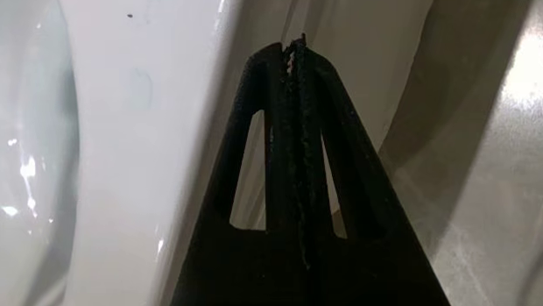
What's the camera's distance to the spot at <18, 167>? 456 millimeters
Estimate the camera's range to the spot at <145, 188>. 203 millimeters
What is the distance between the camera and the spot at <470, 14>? 541 millimeters
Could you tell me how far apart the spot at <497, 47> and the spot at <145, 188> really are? 432 millimeters
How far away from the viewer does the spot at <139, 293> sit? 212 millimeters
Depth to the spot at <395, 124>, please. 587 millimeters
